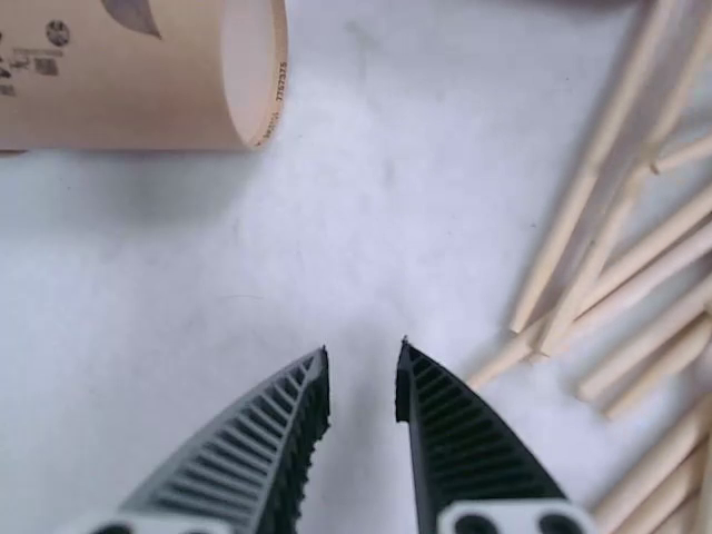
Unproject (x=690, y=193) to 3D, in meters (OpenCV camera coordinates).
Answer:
(0.091, -0.020, 0.138)

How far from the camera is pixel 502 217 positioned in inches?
5.86

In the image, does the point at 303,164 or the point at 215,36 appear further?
the point at 303,164

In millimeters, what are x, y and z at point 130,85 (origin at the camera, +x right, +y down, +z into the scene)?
(-53, -43, 119)

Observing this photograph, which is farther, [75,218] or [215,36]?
[75,218]

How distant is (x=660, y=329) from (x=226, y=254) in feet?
0.426

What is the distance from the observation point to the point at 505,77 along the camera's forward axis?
15.4 cm

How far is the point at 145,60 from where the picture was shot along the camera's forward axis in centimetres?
11.5

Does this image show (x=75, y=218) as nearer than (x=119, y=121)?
No

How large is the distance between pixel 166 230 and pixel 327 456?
0.093 metres

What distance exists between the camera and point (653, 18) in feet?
0.472

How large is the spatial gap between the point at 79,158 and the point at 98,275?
0.150 feet

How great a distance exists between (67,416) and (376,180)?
0.132 metres

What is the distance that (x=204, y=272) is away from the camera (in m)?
0.169

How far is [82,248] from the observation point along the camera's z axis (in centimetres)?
18.1

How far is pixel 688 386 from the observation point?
133mm

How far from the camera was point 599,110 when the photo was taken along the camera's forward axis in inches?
5.81

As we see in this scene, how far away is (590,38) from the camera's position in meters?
0.149

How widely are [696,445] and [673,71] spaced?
10.3cm

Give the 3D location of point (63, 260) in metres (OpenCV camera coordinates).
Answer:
(-0.106, -0.002, 0.182)

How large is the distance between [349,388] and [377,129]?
0.083m
